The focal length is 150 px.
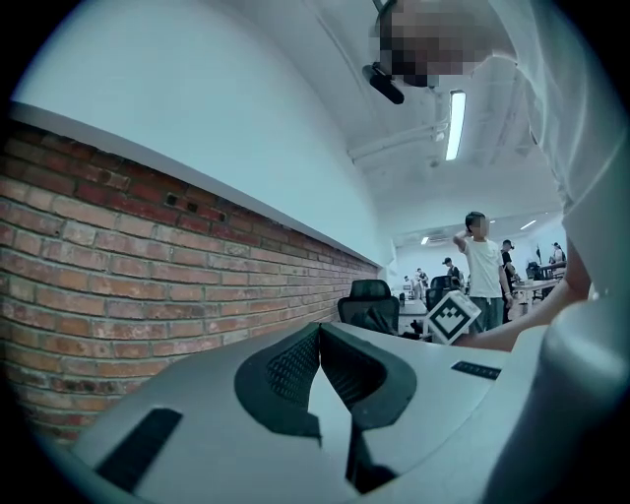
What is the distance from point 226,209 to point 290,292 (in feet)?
1.67

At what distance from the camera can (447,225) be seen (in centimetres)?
247.0

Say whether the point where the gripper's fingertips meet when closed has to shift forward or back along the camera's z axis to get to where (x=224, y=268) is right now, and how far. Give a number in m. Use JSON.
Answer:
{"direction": "forward", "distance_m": 0.387}

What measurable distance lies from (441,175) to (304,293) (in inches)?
152.86

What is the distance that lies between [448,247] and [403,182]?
9.752ft

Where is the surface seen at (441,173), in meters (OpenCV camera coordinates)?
(2.819, -1.755, 2.528)

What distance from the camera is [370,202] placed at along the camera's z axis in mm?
2505

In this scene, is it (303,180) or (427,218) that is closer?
(303,180)

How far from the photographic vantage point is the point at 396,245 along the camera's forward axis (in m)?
4.43

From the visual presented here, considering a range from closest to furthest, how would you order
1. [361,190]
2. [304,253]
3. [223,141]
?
1. [223,141]
2. [304,253]
3. [361,190]

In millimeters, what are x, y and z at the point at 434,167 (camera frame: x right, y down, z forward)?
(1975, -1400, 1896)

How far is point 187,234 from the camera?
0.40 meters

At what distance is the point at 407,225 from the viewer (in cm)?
284.0

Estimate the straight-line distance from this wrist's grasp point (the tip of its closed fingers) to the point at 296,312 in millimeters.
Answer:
742

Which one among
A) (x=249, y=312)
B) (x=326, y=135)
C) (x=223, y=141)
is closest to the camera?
(x=223, y=141)

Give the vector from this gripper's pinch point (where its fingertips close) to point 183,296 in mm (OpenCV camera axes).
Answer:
(-421, 88, 251)

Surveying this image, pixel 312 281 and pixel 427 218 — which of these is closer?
pixel 312 281

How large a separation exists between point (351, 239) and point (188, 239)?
118.0cm

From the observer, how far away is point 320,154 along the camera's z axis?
0.99 metres

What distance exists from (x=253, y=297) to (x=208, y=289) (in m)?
0.19

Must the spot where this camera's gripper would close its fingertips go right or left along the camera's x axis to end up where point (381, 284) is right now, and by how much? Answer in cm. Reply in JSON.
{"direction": "right", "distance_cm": 52.3}

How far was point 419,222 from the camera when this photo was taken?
2.73 m

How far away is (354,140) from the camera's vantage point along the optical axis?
5.913ft

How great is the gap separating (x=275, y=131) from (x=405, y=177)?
287.4 centimetres

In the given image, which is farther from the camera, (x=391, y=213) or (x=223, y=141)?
(x=391, y=213)

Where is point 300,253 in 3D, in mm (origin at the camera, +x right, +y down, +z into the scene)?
(-93, 12, 888)

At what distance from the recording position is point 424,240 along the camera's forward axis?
162.53 inches
